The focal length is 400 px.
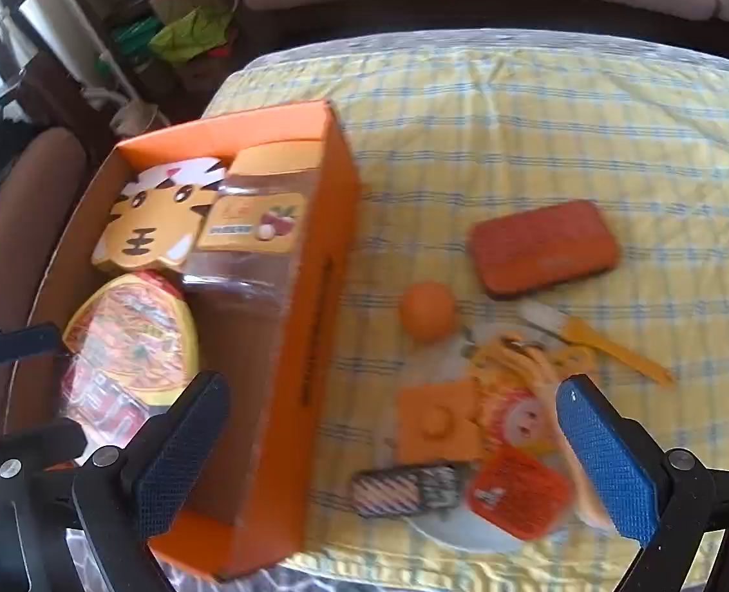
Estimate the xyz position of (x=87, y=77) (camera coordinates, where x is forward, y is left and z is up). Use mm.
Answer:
(1054, 1071, 779)

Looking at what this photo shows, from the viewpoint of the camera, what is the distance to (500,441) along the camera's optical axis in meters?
0.21

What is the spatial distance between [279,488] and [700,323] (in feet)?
0.95

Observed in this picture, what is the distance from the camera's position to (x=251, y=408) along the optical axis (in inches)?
10.30

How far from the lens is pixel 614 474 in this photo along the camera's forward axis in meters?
0.07

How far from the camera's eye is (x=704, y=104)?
0.887 feet

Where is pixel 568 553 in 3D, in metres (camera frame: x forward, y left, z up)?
(0.176, -0.116, -0.158)

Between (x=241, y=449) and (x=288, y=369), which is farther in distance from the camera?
(x=241, y=449)

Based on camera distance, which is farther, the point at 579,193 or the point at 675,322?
the point at 579,193

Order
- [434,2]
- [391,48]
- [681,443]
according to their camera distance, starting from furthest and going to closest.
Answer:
[434,2] → [391,48] → [681,443]

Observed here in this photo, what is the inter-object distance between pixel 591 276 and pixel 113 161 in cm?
42.2

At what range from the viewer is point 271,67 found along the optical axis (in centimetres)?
45.0

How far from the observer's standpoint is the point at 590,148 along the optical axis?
0.939 ft

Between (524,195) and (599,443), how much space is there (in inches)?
9.52

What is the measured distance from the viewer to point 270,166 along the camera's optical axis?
0.27m

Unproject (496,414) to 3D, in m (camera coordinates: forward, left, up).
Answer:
(0.215, -0.075, -0.070)

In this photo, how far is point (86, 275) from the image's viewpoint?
0.967 ft

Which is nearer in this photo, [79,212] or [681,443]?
[681,443]

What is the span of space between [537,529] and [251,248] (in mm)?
237

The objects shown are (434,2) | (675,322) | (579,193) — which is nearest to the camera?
(675,322)

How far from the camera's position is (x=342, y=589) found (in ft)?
0.66

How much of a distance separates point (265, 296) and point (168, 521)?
0.586 ft

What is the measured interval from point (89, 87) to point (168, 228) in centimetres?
117.3
